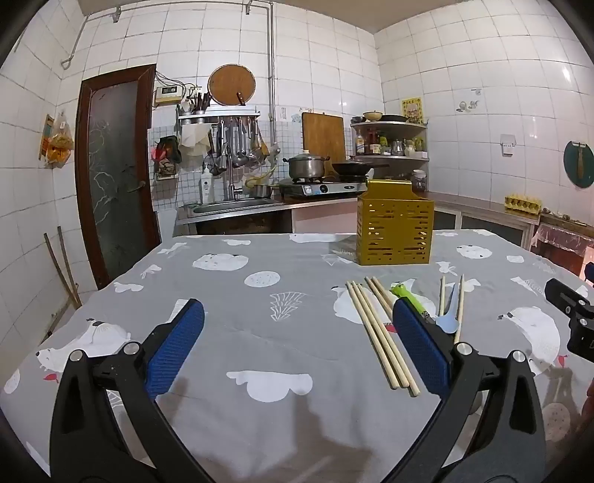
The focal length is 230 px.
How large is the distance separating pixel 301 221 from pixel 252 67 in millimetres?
1330

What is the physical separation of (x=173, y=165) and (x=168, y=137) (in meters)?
0.221

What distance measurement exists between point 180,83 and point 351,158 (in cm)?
162.6

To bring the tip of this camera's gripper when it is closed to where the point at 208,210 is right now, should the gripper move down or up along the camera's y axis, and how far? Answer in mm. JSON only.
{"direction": "up", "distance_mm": 185}

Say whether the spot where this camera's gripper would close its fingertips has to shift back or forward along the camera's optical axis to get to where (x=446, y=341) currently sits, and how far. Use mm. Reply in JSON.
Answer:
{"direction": "back", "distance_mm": 66}

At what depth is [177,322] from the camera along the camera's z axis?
8.0cm

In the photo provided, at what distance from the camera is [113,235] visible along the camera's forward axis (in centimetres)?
128.9

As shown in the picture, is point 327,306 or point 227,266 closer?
point 327,306

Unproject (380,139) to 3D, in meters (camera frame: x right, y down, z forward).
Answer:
(0.795, -0.922, 1.939)

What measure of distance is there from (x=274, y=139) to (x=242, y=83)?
53.1 centimetres

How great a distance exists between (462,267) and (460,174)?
1740 millimetres

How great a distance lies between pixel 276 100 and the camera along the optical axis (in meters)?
1.611

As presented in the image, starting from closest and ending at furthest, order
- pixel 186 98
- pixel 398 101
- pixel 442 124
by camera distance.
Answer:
pixel 186 98, pixel 442 124, pixel 398 101

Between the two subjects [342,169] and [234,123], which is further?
[342,169]

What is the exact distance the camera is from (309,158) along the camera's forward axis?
1435 mm

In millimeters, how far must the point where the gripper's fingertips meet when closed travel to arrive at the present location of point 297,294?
218

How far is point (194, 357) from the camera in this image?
0.204m

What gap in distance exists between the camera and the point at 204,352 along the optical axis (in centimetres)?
21.3

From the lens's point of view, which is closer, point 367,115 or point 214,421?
point 214,421

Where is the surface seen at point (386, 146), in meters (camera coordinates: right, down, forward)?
(0.839, -0.849, 1.922)

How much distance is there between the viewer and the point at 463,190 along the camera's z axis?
1.590 meters

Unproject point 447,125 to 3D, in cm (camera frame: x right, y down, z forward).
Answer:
(136.2, -100.7, 155.8)

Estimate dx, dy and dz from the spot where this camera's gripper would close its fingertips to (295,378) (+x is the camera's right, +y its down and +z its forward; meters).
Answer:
(-0.001, 0.098, 0.055)

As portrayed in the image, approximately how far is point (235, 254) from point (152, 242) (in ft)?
4.291

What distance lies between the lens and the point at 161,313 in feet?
0.897

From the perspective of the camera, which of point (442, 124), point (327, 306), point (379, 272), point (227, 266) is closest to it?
point (327, 306)

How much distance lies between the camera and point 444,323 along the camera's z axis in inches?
9.00
